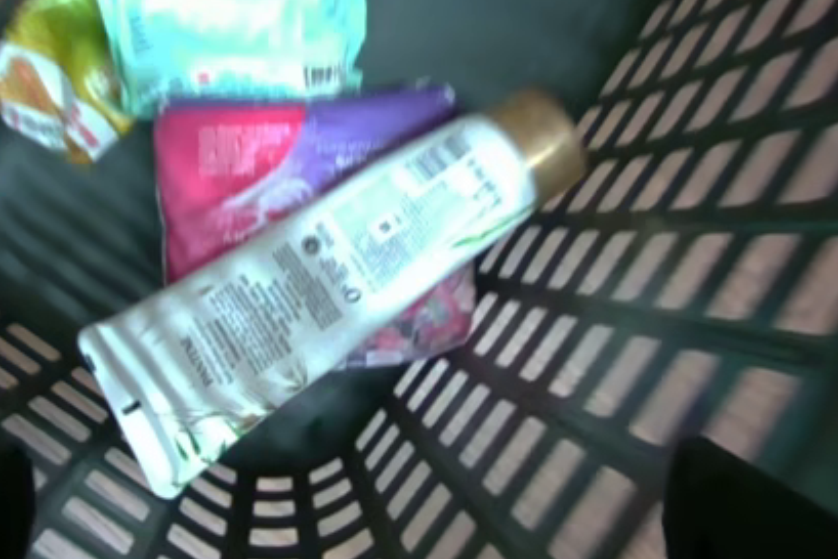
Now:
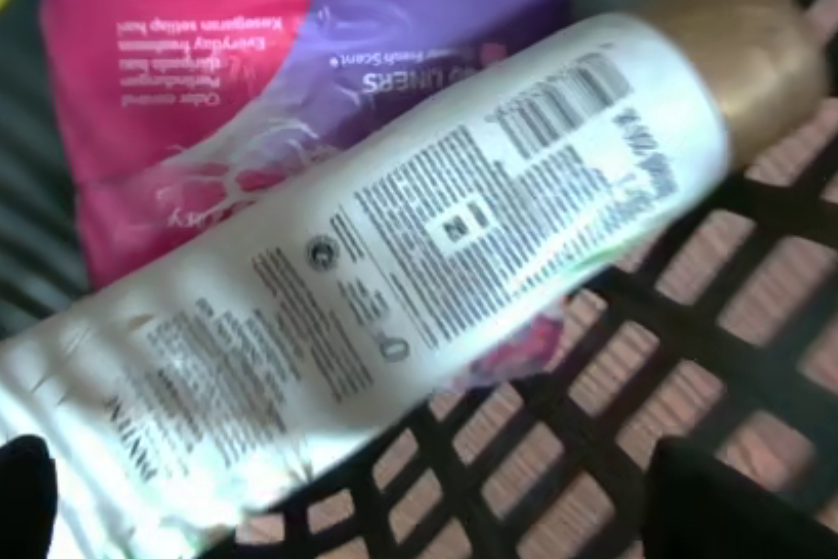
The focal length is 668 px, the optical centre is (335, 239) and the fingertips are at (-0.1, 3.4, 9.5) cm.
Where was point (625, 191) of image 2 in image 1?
[474, 202]
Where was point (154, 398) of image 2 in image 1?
[212, 337]
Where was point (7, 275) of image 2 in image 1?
[106, 301]
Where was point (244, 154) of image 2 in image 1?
[268, 199]
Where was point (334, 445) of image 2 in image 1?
[320, 357]
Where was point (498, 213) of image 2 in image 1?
[406, 218]
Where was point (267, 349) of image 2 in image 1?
[280, 303]
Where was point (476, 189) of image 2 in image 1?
[394, 206]
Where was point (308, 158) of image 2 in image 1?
[303, 201]
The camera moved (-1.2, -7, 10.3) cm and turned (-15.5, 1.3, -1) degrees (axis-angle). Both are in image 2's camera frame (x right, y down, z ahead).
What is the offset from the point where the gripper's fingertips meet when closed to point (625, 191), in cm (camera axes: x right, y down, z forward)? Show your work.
Same point in image 1: (474, 202)
Lens distortion: small
Corrected for the turn = (474, 202) rotated by (15.5, -1.3, 1) degrees = (467, 16)
Parallax in y = 16 - 191 = -175 px
Pixels from centre = 16 - 239 = -223 px
Depth = (focal length * move down - pixels from centre * move ahead) / parallax = (668 * (-7) - (-223) * 10.3) / (-175) = (-4676 - (-2296.9)) / (-175) = -2379.1 / (-175) = 13.6 cm
Right of the camera = (x - centre x) * depth / focal length = (625 - 335) * 13.6 / 668 = 5.9 cm
Down from the camera = (y - centre y) * depth / focal length = (191 - 239) * 13.6 / 668 = -1.0 cm
Offset = (right, down, depth) - fingertips = (5.9, -1.0, 13.6) - (-0.1, 3.4, 9.5) = (6.0, -4.4, 4.1) cm
Is that point where the fingertips would close? no
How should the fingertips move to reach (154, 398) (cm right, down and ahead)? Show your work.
Same point in image 1: (212, 337)
Lens distortion: small
Corrected for the turn = (212, 337) rotated by (15.5, -1.3, 1) degrees = (196, 153)
Parallax in y = 153 - 398 = -245 px
Pixels from centre = 153 - 239 = -86 px
Depth = (focal length * move down - pixels from centre * move ahead) / parallax = (668 * (-7) - (-86) * 10.3) / (-245) = (-4676 - (-885.8)) / (-245) = -3790.2 / (-245) = 15.5 cm
Right of the camera = (x - centre x) * depth / focal length = (154 - 335) * 15.5 / 668 = -4.2 cm
Down from the camera = (y - centre y) * depth / focal length = (398 - 239) * 15.5 / 668 = 3.7 cm
Offset = (right, down, depth) - fingertips = (-4.2, 3.7, 15.5) - (-0.1, 3.4, 9.5) = (-4.1, 0.3, 6.0) cm
Is that point where the fingertips would close? no
